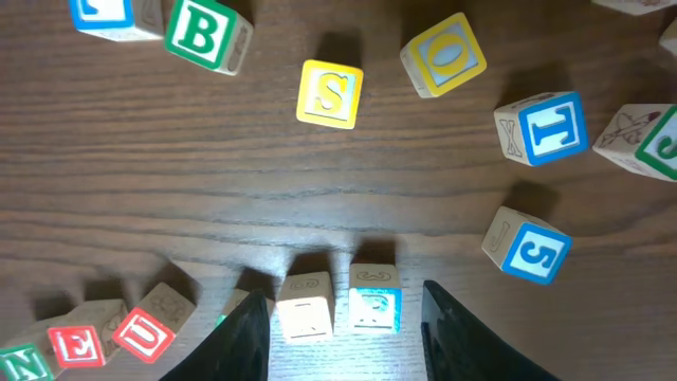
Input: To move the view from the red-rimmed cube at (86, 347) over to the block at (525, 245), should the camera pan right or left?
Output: right
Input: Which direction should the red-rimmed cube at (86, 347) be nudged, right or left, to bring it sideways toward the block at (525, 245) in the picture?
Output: right
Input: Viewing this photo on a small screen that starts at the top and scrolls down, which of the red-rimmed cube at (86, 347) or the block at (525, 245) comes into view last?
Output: the red-rimmed cube
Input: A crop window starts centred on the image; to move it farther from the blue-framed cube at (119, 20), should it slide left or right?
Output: right
